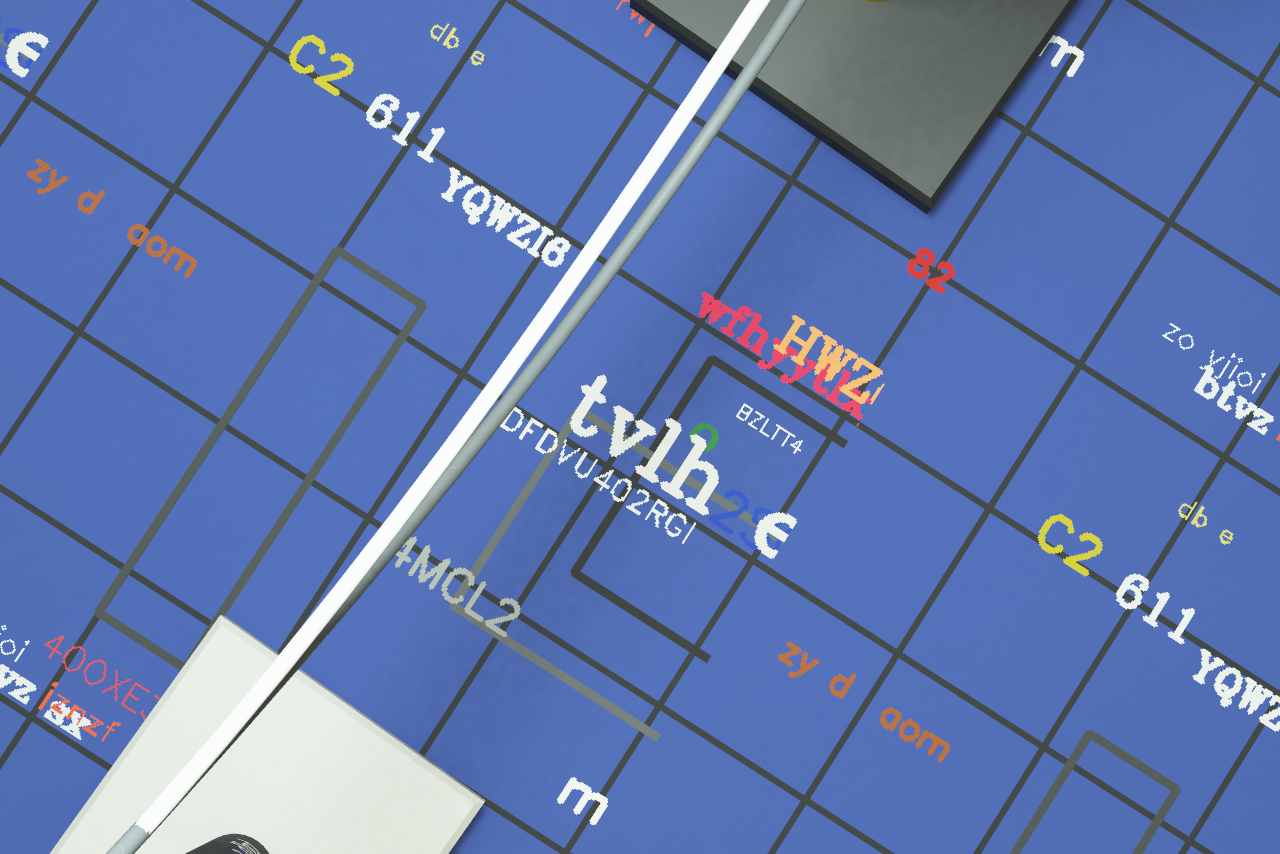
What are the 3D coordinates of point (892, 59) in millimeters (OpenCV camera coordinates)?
(73, -107, 854)

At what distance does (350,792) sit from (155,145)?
0.649ft

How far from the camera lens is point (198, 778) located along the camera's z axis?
20.10 inches

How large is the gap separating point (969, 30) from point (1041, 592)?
0.542 feet

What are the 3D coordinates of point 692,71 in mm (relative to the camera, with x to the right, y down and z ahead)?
(15, -105, 867)

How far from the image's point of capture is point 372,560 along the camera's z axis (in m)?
0.56

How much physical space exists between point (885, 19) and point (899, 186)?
0.05 m

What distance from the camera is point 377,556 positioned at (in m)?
0.56

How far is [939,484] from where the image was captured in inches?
33.82

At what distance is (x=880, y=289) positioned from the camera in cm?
86.3

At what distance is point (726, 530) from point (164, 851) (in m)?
0.18

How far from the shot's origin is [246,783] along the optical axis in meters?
0.83

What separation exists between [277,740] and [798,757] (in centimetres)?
15.0

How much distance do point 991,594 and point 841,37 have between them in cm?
16.8

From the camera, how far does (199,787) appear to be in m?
0.83

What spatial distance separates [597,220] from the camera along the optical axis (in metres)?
0.86

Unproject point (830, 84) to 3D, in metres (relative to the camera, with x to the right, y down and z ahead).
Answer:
(0.055, -0.099, 0.852)

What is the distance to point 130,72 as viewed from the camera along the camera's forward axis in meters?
0.86
